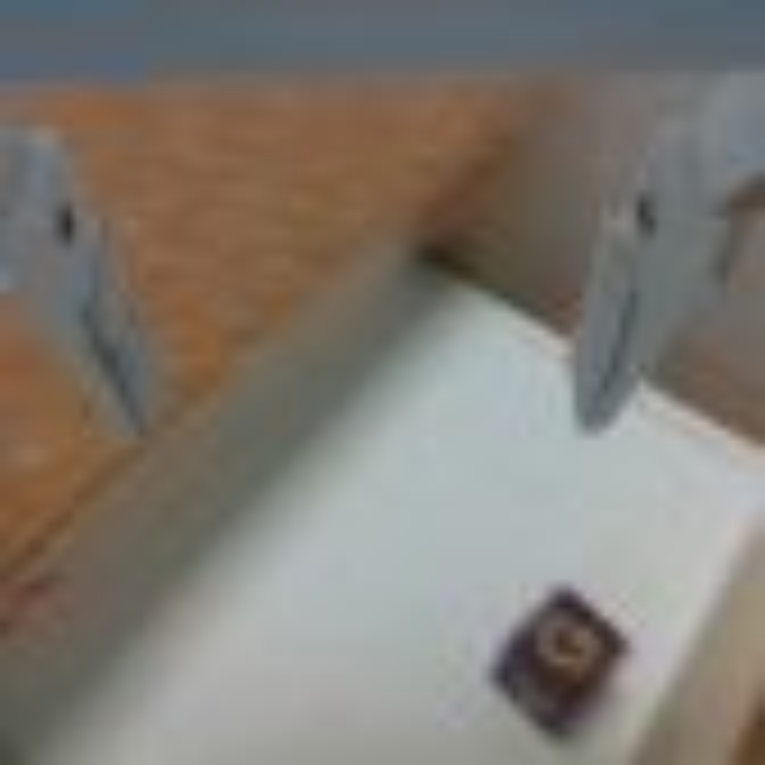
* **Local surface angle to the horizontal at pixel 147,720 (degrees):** 3
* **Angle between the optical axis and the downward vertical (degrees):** 35
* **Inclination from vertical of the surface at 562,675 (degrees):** 61
